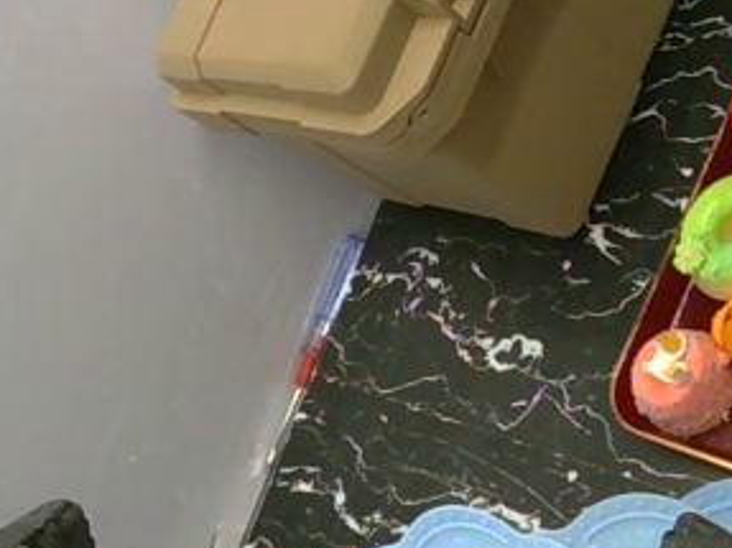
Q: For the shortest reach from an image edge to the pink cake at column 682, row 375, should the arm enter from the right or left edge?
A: right
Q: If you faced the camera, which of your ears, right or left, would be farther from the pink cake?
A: right
